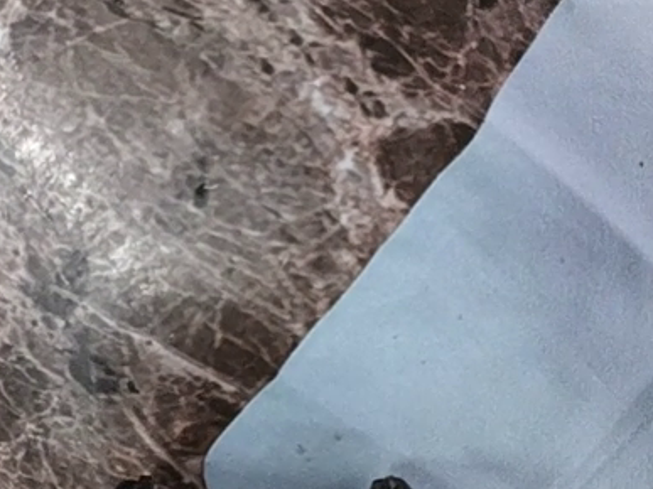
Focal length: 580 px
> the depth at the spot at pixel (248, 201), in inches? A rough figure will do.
The camera is 4 inches from the spot at pixel (248, 201).
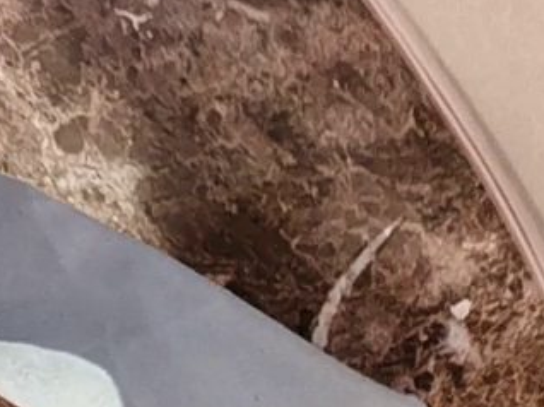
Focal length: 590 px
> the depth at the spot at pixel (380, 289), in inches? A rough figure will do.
The camera is 7 inches from the spot at pixel (380, 289).
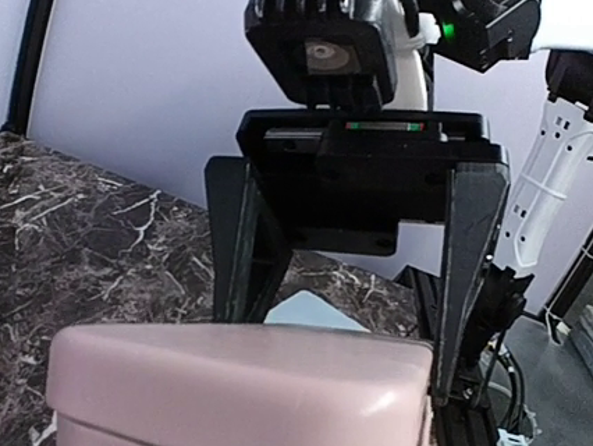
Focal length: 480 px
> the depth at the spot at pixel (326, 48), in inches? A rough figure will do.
The camera is 5 inches from the spot at pixel (326, 48).
